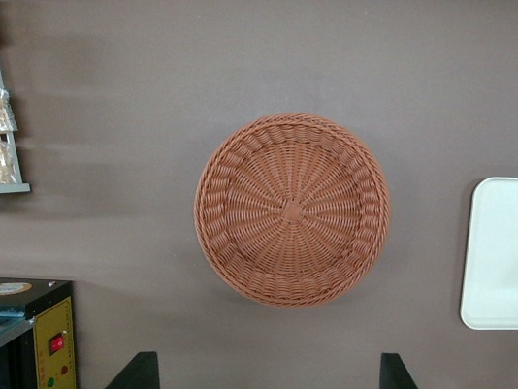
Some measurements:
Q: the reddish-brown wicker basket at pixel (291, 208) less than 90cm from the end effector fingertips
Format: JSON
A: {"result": true}
